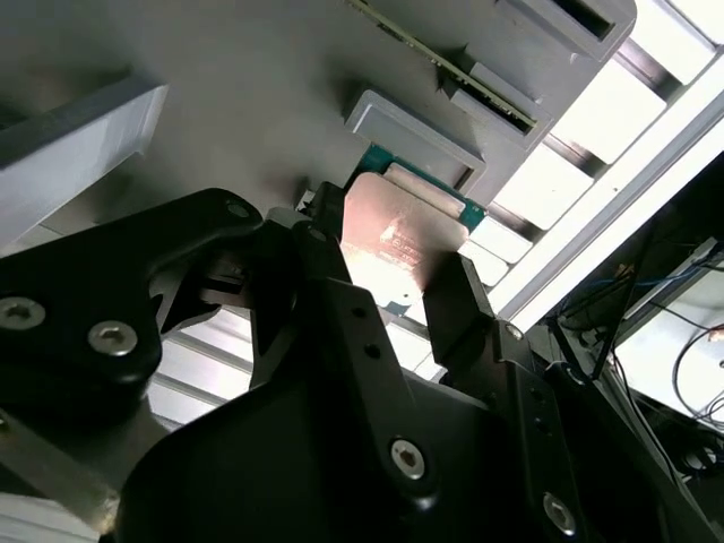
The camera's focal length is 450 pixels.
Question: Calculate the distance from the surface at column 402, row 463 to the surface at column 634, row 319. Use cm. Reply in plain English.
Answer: Straight-line distance, the surface at column 402, row 463 to the surface at column 634, row 319: 129.6 centimetres.

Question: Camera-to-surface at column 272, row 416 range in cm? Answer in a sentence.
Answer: Measured from the camera, the surface at column 272, row 416 is 6.7 centimetres away.

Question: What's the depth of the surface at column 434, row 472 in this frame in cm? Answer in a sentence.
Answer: The camera depth at the surface at column 434, row 472 is 6.2 centimetres.

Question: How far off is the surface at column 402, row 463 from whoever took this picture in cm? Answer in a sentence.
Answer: The surface at column 402, row 463 appears at a camera distance of 6.1 centimetres.

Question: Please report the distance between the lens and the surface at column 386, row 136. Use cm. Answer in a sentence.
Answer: The z-distance from the camera to the surface at column 386, row 136 is 17.6 centimetres.

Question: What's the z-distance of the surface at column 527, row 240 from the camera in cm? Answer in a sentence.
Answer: The distance from the camera to the surface at column 527, row 240 is 22.2 centimetres.

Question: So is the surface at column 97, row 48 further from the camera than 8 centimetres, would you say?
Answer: Yes.

